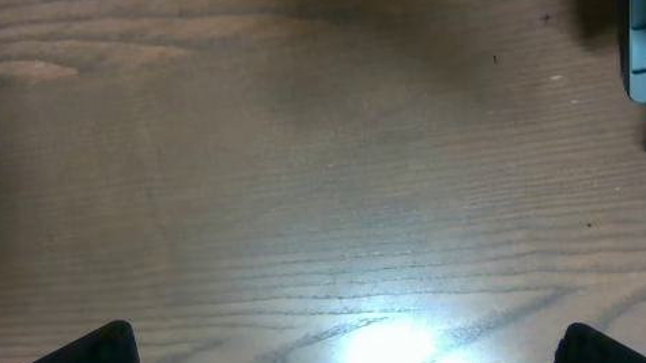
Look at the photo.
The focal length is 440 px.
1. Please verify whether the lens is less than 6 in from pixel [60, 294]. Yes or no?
no
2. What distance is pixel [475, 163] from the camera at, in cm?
26.4 cm
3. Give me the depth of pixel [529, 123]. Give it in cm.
26.0 cm
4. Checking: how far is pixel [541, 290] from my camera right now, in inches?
10.4 in
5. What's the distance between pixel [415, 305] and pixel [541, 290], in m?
0.078 m
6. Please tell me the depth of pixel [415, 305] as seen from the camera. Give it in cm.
27.2 cm
